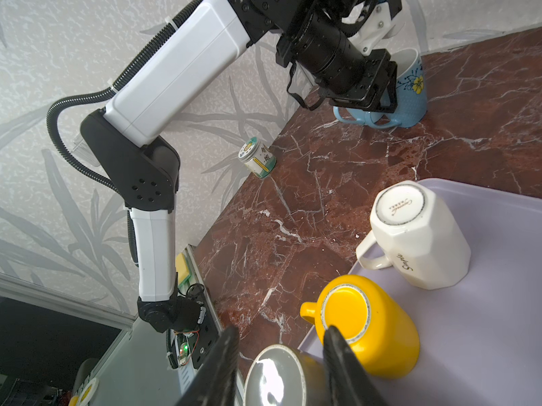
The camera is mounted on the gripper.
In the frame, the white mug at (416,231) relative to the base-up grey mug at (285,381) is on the right.
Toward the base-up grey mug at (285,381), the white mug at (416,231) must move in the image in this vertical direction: down.
